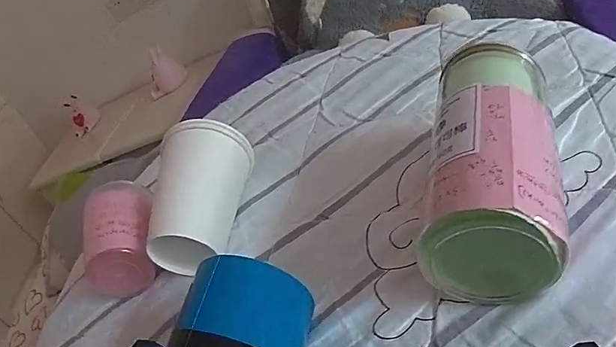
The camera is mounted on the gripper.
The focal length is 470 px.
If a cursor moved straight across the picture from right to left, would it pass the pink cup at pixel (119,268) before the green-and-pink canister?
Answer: no
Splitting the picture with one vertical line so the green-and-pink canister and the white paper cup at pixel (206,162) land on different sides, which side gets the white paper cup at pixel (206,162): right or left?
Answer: left
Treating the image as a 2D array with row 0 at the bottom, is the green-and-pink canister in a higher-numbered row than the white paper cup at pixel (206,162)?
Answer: no
